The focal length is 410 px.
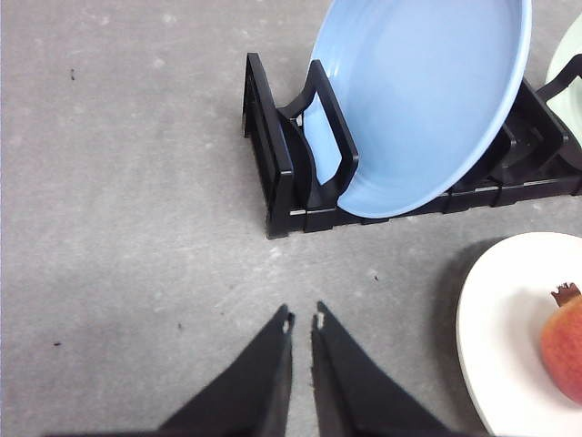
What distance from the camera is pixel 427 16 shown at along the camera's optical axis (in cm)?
29.3

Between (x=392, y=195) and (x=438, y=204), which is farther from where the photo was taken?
(x=438, y=204)

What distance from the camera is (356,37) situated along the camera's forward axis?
35.2 centimetres

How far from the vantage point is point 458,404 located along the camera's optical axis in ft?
0.921

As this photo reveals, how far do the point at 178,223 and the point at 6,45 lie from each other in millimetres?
264

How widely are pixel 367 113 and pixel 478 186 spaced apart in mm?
114

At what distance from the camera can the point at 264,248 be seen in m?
0.319

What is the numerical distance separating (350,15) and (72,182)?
261 mm

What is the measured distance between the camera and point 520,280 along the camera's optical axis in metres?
0.330

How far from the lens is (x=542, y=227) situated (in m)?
0.378

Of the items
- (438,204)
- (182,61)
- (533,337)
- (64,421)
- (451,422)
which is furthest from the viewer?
(182,61)

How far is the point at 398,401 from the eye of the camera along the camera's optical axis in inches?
3.04

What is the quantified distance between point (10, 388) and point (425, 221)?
1.039 feet

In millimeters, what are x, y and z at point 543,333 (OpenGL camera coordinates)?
(173, -83, -300)

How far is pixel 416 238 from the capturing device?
0.348 metres

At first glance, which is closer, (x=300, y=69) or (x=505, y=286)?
(x=505, y=286)

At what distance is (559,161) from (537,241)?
102mm

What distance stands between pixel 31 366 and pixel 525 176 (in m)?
0.397

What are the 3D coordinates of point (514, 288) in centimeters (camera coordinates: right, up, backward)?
(16.6, -5.5, -32.7)

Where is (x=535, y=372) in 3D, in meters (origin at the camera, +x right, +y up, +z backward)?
(0.167, -0.111, -0.298)

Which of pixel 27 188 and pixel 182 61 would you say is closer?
pixel 27 188

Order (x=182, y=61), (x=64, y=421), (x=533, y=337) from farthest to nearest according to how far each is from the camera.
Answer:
(x=182, y=61) → (x=533, y=337) → (x=64, y=421)

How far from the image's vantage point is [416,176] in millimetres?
284
